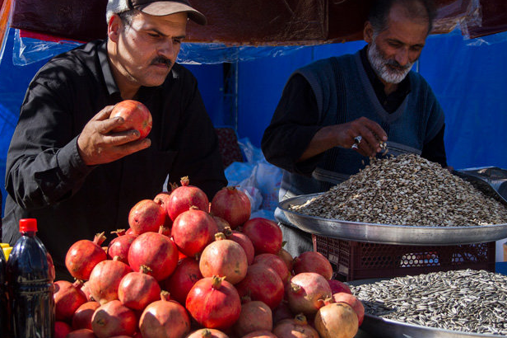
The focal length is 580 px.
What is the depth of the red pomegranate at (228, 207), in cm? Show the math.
Endpoints: (214, 195), (249, 217)
True size ≈ 12.1 cm
Size in the image = √((249 − 214)² + (217 − 195)²) = 41 px
Depth = focal length × true size ÷ size in the image = 580 × 12.1 ÷ 41 = 171.2 cm
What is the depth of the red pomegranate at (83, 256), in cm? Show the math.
Endpoints: (104, 233), (69, 272)
True size ≈ 14.4 cm
Size in the image = √((104 − 69)² + (272 − 233)²) = 52 px
Depth = focal length × true size ÷ size in the image = 580 × 14.4 ÷ 52 = 160.6 cm
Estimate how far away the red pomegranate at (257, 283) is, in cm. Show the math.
Endpoints: (237, 284), (280, 302)
True size ≈ 12.2 cm
Size in the image = √((280 − 237)² + (302 − 284)²) = 47 px
Depth = focal length × true size ÷ size in the image = 580 × 12.2 ÷ 47 = 150.6 cm
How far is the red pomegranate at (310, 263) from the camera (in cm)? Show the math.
Endpoints: (293, 264), (332, 270)
True size ≈ 11.8 cm
Size in the image = √((332 − 293)² + (270 − 264)²) = 39 px
Depth = focal length × true size ÷ size in the image = 580 × 11.8 ÷ 39 = 175.5 cm
